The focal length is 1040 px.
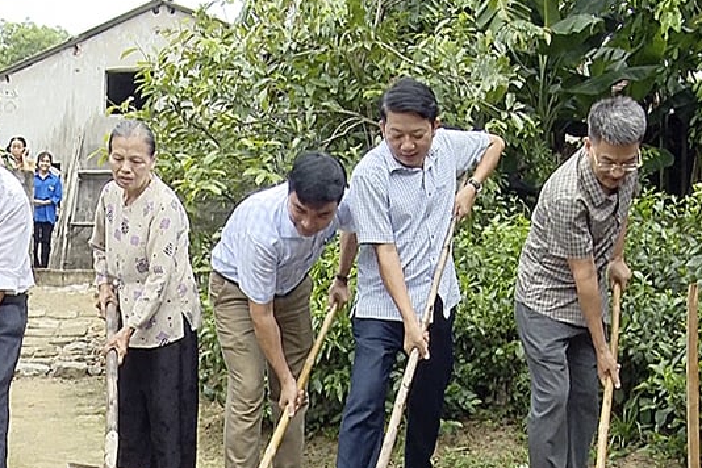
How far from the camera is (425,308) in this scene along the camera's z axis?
401 centimetres

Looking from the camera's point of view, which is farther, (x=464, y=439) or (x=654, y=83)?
(x=654, y=83)

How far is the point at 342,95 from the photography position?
666 centimetres

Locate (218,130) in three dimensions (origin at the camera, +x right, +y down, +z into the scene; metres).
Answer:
(-0.84, -0.66, 6.67)

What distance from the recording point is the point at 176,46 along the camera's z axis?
22.8 ft

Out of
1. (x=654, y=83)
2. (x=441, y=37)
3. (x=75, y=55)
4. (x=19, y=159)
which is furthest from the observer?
(x=75, y=55)

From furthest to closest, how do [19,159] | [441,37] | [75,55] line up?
[75,55]
[19,159]
[441,37]

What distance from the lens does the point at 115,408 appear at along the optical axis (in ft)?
14.2

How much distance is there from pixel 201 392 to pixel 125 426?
172 cm

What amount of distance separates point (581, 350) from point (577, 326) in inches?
5.9

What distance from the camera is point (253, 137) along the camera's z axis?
6.53m

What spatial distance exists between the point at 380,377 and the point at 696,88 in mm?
5622

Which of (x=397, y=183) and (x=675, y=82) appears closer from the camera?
(x=397, y=183)

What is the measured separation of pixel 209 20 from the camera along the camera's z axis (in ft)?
22.7

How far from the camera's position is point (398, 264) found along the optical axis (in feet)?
12.8

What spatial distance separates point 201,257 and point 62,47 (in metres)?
9.23

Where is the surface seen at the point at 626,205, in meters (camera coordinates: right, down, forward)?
(1.06, -0.11, 3.98)

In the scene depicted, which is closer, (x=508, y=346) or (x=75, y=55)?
(x=508, y=346)

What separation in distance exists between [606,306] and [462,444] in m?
1.49

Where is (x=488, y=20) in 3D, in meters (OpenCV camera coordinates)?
(1.01, -1.57, 7.70)

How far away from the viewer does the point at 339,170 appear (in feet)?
12.0

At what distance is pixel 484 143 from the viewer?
14.5ft

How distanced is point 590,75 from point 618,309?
6206 mm
